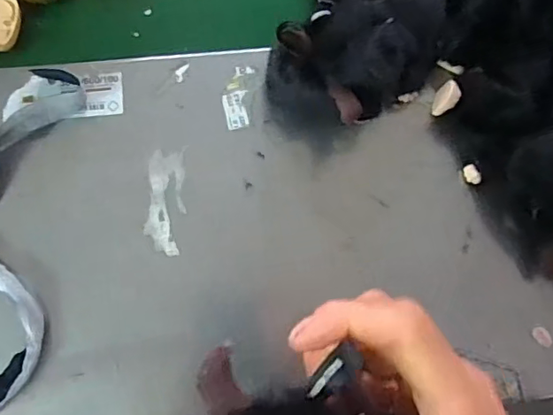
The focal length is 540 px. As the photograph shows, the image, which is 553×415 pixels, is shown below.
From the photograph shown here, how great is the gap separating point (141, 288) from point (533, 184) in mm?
243

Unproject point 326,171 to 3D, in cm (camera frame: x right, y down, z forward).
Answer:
(3.2, -2.4, 35.8)

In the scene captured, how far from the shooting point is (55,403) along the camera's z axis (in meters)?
0.316

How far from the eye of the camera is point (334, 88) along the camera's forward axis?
1.043ft

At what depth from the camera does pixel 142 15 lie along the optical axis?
1.302 ft

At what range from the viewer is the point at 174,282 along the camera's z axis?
1.100ft

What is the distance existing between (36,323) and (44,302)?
0.014 metres

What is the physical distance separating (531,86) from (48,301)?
0.321 metres

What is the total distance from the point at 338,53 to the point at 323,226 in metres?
0.109

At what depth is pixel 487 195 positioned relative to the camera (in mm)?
364

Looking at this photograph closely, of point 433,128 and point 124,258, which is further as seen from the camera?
point 433,128

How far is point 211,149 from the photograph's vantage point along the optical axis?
0.354 metres

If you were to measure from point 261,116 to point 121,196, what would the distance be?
10.7cm

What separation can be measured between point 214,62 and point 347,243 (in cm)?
15.1

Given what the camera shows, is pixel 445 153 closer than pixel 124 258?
No

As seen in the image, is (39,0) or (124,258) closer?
(124,258)

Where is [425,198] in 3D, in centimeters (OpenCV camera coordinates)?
(9.5, -0.7, 36.2)

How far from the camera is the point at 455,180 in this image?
1.207 ft

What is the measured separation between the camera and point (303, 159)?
0.359 meters

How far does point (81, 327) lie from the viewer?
12.68 inches

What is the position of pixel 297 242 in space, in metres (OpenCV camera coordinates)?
(0.013, 0.021, 0.351)
